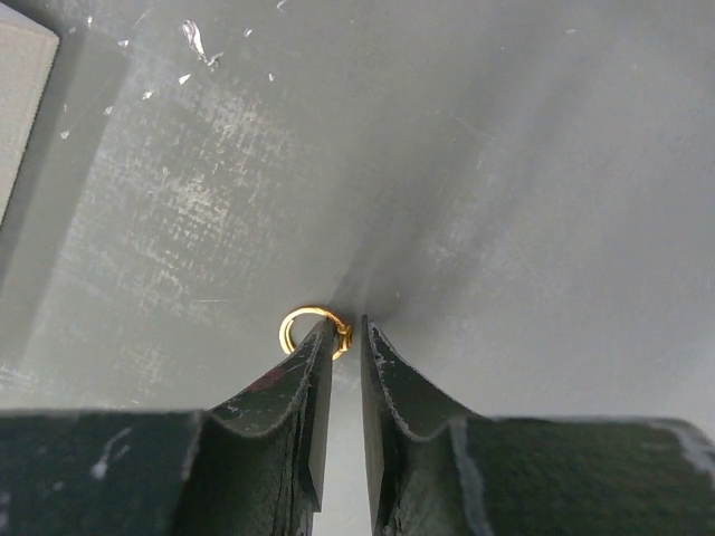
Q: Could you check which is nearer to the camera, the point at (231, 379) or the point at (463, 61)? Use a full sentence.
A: Between the point at (231, 379) and the point at (463, 61), the lens is nearest to the point at (463, 61).
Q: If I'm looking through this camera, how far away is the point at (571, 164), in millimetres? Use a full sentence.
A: From where the picture was taken, the point at (571, 164) is about 137 mm away.
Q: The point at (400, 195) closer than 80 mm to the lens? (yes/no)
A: No.
